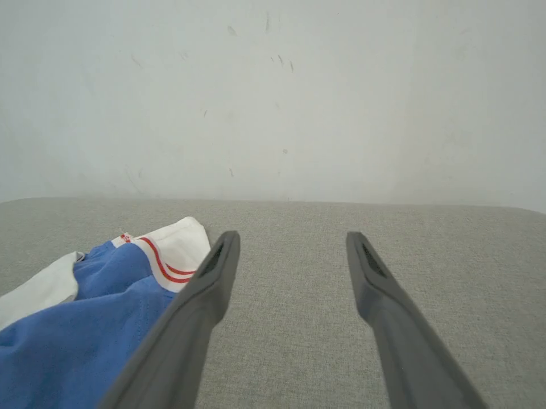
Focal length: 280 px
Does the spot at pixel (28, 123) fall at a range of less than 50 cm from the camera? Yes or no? No
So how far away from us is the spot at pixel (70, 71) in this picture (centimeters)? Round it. 57
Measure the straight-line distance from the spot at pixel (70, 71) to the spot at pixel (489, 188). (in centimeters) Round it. 85
